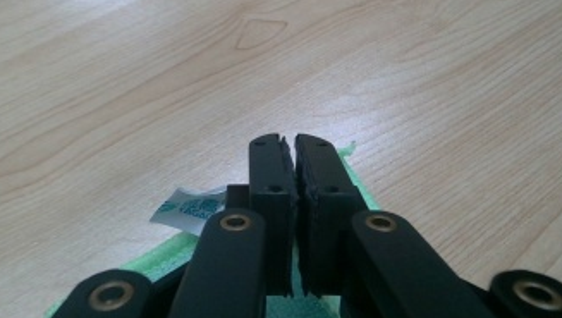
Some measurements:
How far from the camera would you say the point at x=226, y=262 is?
About 6.5 centimetres.

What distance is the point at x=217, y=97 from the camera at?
I'd say 17.1 centimetres.

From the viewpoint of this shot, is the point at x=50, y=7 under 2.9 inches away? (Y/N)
N

